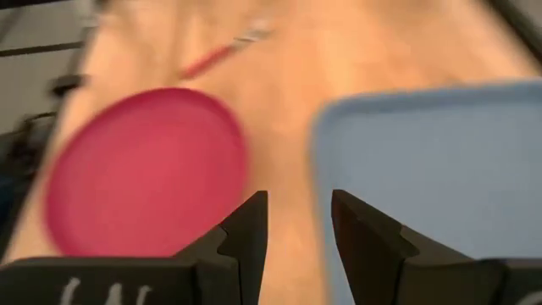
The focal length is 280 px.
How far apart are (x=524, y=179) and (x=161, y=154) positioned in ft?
1.43

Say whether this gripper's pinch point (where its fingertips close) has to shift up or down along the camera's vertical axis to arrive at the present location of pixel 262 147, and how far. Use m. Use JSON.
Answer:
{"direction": "up", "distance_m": 0.028}

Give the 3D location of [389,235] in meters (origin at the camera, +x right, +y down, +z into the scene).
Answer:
(0.029, 0.020, 0.068)

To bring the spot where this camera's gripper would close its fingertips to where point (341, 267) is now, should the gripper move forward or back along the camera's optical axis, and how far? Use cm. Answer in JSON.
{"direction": "forward", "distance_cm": 15.0}

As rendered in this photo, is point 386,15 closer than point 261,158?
No

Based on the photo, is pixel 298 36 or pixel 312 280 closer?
pixel 312 280

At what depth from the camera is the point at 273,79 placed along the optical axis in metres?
0.41

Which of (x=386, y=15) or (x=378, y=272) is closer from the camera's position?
(x=378, y=272)

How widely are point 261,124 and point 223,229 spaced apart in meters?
0.31

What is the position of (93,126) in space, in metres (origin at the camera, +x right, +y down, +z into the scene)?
(-0.236, -0.038, 0.361)

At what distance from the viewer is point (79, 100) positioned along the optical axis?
42.9 centimetres

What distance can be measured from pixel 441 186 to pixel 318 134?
152 millimetres

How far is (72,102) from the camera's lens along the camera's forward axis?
42.8 cm

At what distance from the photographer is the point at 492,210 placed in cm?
29.2

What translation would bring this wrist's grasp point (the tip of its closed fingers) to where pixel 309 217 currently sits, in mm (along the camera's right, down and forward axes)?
(32, 51, 198)

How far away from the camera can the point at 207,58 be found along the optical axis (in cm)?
44.6

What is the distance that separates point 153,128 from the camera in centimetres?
38.3

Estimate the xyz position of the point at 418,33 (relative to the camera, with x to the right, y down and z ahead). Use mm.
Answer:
(237, -197, 440)

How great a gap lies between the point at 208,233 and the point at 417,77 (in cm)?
41.9

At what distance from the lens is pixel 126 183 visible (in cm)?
34.7

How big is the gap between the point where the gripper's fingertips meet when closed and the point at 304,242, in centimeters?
20.1

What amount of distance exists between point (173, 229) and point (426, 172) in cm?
30.1

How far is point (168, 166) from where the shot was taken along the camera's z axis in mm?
354

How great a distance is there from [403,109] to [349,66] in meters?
0.11

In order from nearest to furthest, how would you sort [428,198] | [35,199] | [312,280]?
[312,280] → [428,198] → [35,199]

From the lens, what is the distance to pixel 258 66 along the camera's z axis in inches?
16.98

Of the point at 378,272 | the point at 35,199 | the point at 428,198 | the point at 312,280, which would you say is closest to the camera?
the point at 378,272
